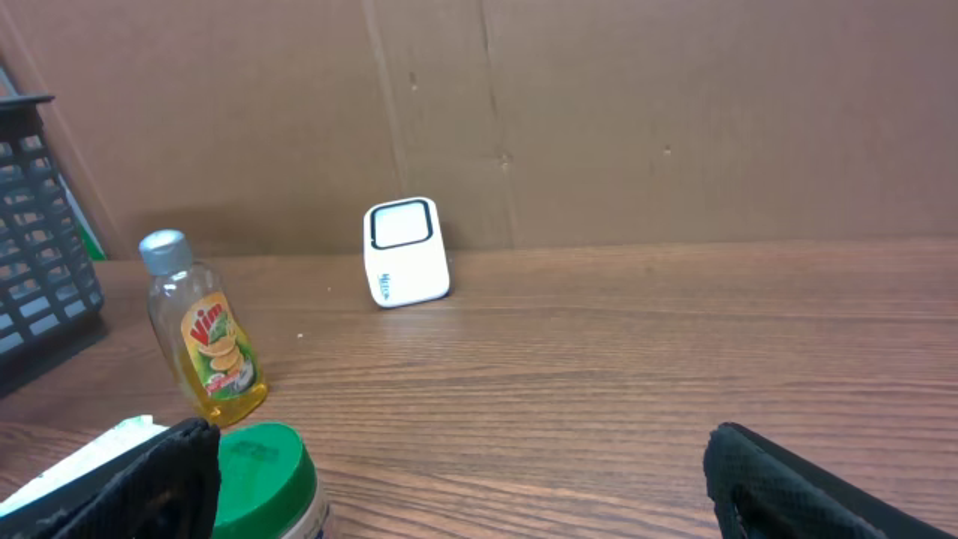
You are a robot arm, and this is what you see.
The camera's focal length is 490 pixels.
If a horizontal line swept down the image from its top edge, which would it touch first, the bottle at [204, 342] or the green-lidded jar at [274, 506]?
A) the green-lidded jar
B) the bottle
B
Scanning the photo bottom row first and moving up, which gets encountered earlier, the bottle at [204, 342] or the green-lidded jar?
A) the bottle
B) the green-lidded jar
B
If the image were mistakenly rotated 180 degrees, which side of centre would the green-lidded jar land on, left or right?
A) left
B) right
B
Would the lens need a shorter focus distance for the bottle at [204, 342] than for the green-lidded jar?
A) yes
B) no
B
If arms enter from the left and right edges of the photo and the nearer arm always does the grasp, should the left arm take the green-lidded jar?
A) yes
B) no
A
